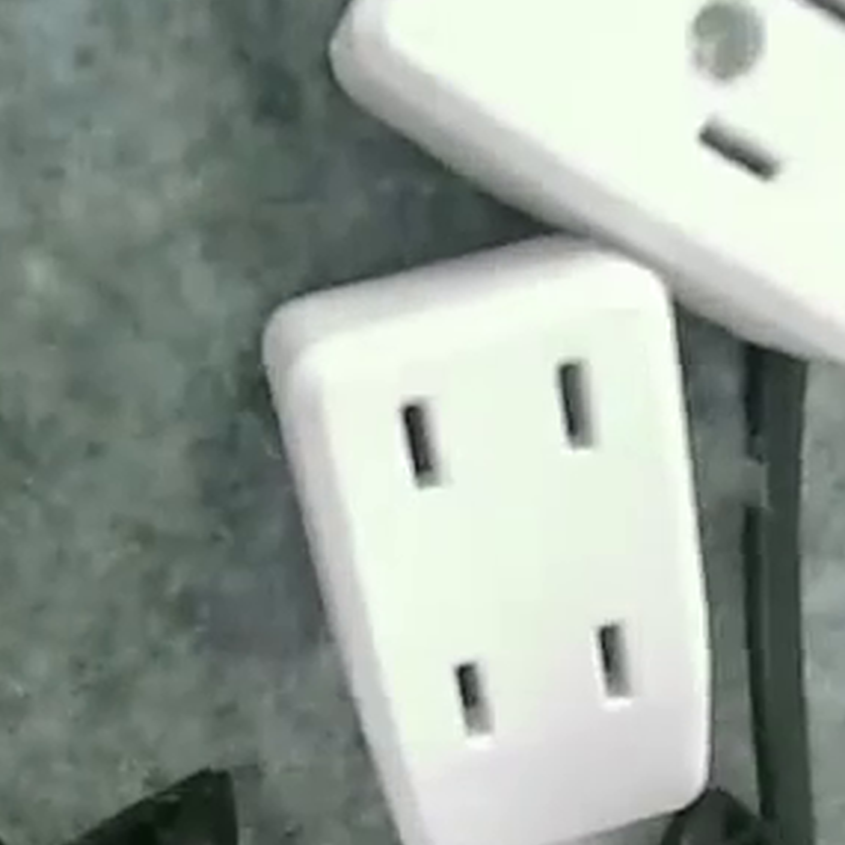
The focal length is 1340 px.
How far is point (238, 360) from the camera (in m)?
0.126
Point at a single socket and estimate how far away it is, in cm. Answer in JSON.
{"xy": [692, 72], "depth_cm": 10.4}
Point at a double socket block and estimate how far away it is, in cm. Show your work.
Pixel: (514, 541)
Edges: (450, 263), (589, 837)
Size in pixels = sqrt((589 - 450)**2 + (837 - 263)**2) = 591 px
True size ~ 5.3 cm
Distance from the camera = focal length * true size / size in pixels = 1340 * 5.3 / 591 = 12.0 cm
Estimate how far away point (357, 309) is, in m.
0.109
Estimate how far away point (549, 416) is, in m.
0.110
